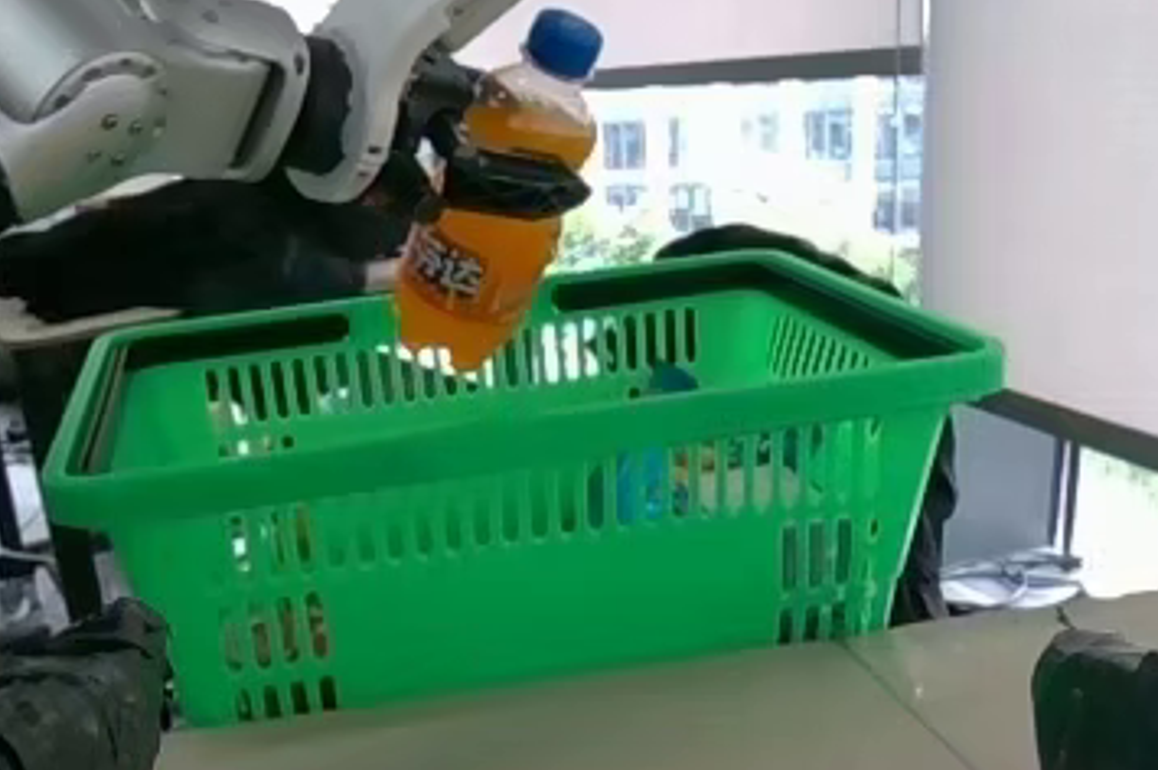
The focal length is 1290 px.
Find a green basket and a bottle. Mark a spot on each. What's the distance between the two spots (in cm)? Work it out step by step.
Green basket: at (680, 474), depth ≈ 52.4 cm
Bottle: at (468, 269), depth ≈ 49.5 cm
Difference in the image plane ≈ 11.5 cm
Depth difference = 52.4 - 49.5 = 2.9 cm
Total distance = sqrt(difference in the image plane^2 + depth difference^2) = sqrt(11.5^2 + 2.9^2) = 11.9 cm
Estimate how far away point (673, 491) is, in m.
0.529
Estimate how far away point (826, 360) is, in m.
0.669
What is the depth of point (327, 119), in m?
0.409
